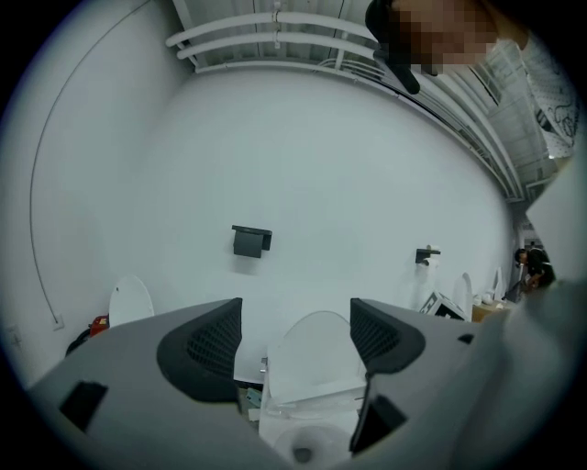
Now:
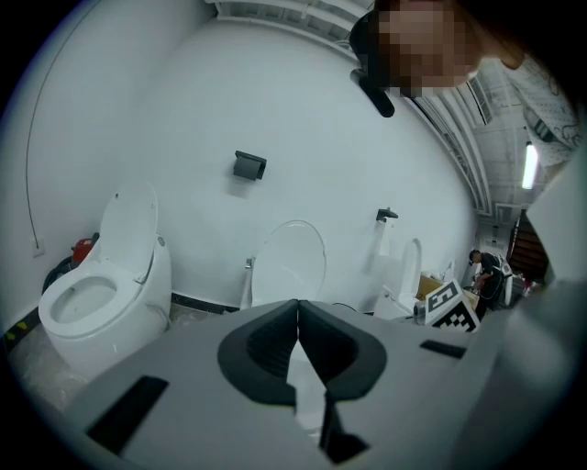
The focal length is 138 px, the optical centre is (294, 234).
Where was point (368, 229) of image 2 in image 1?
[407, 276]
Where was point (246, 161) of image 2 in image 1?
[245, 236]
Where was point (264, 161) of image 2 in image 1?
[268, 232]
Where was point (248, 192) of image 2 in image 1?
[256, 267]
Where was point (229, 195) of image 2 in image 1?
[235, 273]
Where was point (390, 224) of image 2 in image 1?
[433, 266]
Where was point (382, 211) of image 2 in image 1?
[422, 251]
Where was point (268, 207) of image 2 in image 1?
[282, 281]
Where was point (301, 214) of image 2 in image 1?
[323, 282]
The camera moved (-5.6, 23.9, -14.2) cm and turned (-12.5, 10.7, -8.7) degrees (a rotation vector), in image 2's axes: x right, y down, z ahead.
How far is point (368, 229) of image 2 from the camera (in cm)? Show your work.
In image 1: (407, 276)
Lens distortion: too large to triangulate
Depth ≈ 106.7 cm
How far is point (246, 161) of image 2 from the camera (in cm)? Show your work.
In image 1: (245, 236)
Lens distortion: too large to triangulate
Depth ≈ 67.3 cm
